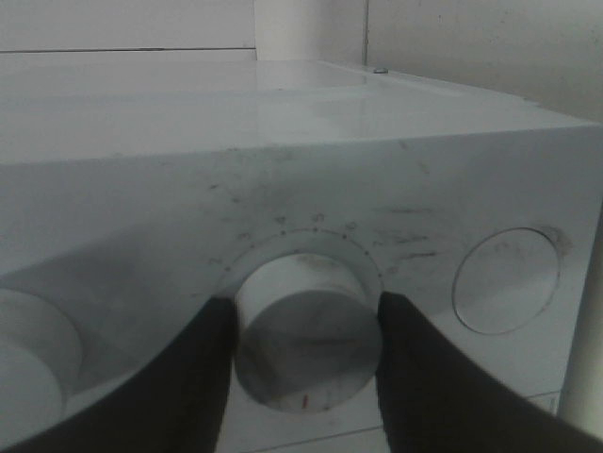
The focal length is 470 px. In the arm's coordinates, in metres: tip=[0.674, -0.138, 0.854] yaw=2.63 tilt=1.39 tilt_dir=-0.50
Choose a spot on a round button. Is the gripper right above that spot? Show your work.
Round button: pixel (507, 280)
Going straight down, the gripper lands at: (302, 330)
Offset right in the picture: about -0.010 m (as if seen from straight overhead; perspective puts the point's pixel right of the landing spot)
Offset up in the picture: about 0.003 m
Picture right, in the arm's axes = (cos(yaw), sin(yaw)) = (cos(2.63), sin(2.63)) = (-0.872, 0.490)
Picture up, in the arm's axes = (-sin(yaw), cos(yaw)) = (-0.490, -0.872)
Move = offset right * picture right + offset up * picture up = -0.010 * (-0.872, 0.490) + 0.003 * (-0.490, -0.872) = (0.007, -0.008) m
Target = tip + move = (0.674, -0.138) + (0.007, -0.008) = (0.681, -0.146) m
Distance to move = sqrt(0.007^2 + (-0.008)^2) = 0.011 m
Lined up (within 0.02 m)? 0.011 < 0.02, so yes
